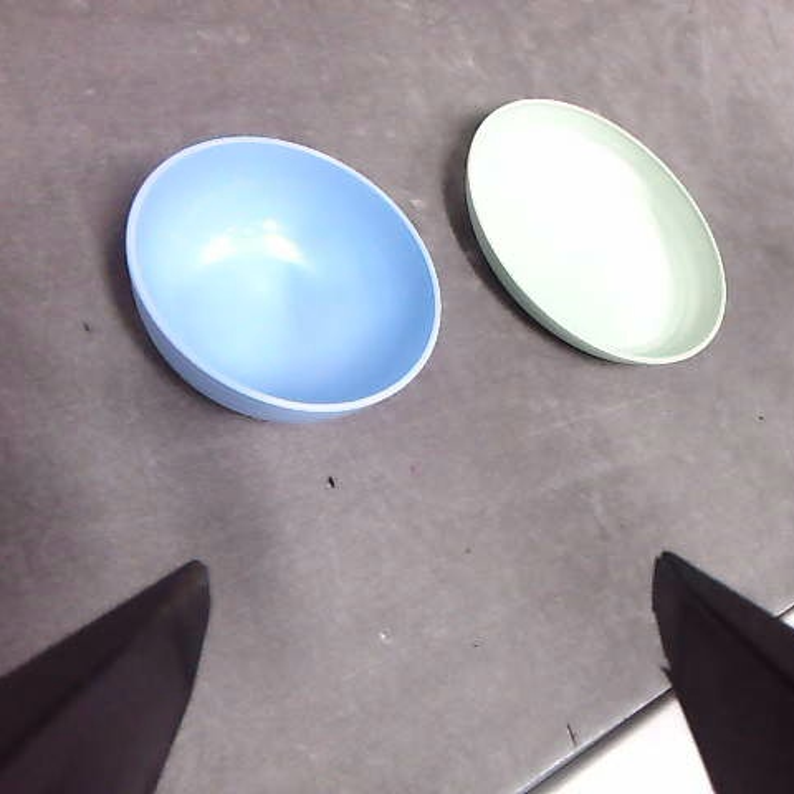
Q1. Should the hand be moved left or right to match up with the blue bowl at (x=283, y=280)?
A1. left

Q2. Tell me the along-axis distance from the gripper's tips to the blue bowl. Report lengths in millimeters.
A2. 264

